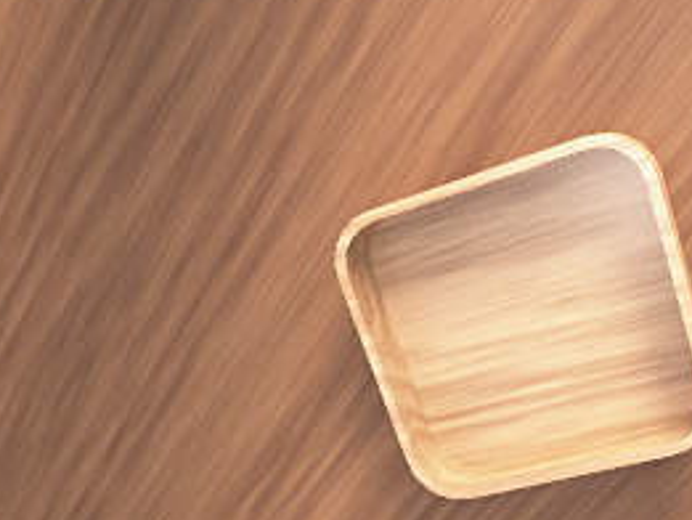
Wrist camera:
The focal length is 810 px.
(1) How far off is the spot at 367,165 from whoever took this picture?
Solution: 27.8 centimetres
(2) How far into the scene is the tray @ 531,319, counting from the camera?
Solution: 25.9 centimetres
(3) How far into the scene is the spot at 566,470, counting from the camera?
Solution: 24.2 centimetres
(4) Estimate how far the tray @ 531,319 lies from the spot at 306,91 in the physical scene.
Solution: 10.4 centimetres
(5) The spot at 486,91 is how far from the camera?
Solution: 25.8 centimetres
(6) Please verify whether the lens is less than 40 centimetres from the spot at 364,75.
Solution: Yep
